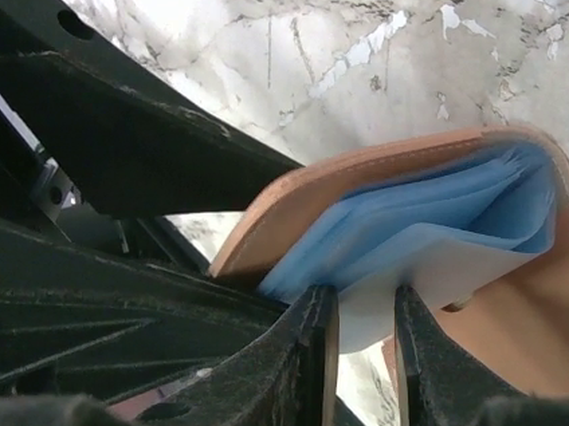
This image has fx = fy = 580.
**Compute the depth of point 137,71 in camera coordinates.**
It's roughly 164 mm from the lens.

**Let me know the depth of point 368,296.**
Estimated at 151 mm.

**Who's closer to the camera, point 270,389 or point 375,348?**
Point 270,389 is nearer.

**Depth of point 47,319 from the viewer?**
I'd estimate 141 mm.

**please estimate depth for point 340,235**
Roughly 133 mm from the viewpoint.

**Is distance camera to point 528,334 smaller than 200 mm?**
Yes

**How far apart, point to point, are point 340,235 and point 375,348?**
115 mm

